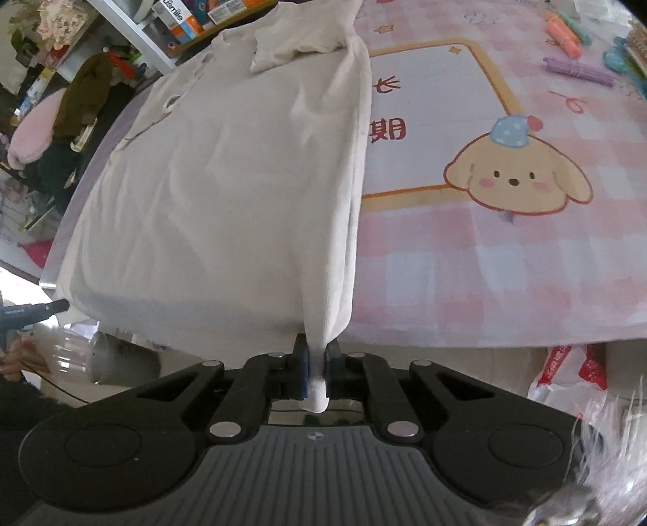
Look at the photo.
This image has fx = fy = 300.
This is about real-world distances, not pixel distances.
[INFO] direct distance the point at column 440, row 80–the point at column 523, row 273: 7 inches
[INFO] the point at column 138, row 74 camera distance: 26 inches
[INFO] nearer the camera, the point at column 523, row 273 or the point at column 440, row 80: the point at column 523, row 273
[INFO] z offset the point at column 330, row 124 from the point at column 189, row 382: 6 inches
